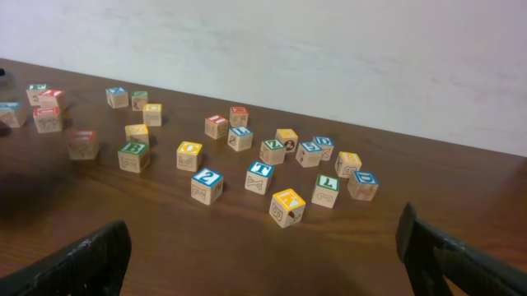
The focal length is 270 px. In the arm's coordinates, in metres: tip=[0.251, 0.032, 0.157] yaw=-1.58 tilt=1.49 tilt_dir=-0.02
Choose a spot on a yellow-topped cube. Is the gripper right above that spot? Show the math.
Yellow-topped cube: pixel (189, 155)
Going straight down, the gripper lands: below the image
Offset right in the image ~ -0.084 m
Offset up in the image ~ 0.250 m
Image right, in the arm's axes = (cos(yaw), sin(yaw)) = (cos(-1.58), sin(-1.58)) = (-0.009, -1.000)
Image up, in the arm's axes = (-sin(yaw), cos(yaw)) = (1.000, -0.009)
Move = offset right * image right + offset up * image up = -0.084 * (-0.009, -1.000) + 0.250 * (1.000, -0.009) = (0.251, 0.082) m
Goal = tip + move = (0.251, 0.032) + (0.251, 0.082) = (0.502, 0.114) m
Length of the move = sqrt(0.251**2 + 0.082**2) = 0.264 m
Lined up (within 0.02 m)? 0.264 >= 0.02, so no
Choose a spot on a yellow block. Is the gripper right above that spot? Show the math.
Yellow block: pixel (290, 200)
Going straight down, the gripper lands: below the image
Offset right in the image ~ 0.049 m
Offset up in the image ~ 0.177 m
Image right, in the arm's axes = (cos(yaw), sin(yaw)) = (cos(-1.58), sin(-1.58)) = (-0.009, -1.000)
Image up, in the arm's axes = (-sin(yaw), cos(yaw)) = (1.000, -0.009)
Move = offset right * image right + offset up * image up = 0.049 * (-0.009, -1.000) + 0.177 * (1.000, -0.009) = (0.177, -0.051) m
Goal = tip + move = (0.251, 0.032) + (0.177, -0.051) = (0.428, -0.019) m
Length of the move = sqrt(0.177**2 + (-0.051)**2) = 0.184 m
Lined up (within 0.02 m)? 0.184 >= 0.02, so no
